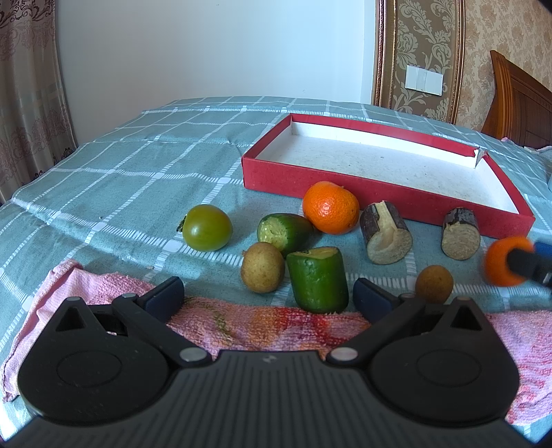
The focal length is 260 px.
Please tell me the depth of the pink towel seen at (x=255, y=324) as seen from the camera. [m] ~0.119 metres.
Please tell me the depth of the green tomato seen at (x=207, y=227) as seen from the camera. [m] ~0.169 metres.
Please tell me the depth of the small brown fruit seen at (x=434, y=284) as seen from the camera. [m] ~0.129 metres.
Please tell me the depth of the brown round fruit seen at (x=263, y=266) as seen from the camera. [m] ~0.142 metres.
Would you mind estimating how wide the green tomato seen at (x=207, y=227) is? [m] ~0.035 metres.
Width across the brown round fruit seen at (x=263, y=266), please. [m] ~0.025 metres.
